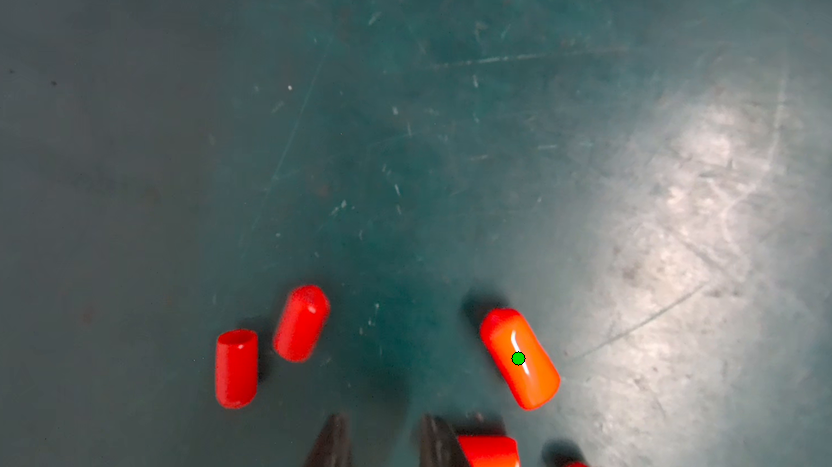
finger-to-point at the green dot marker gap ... 3.8 centimeters
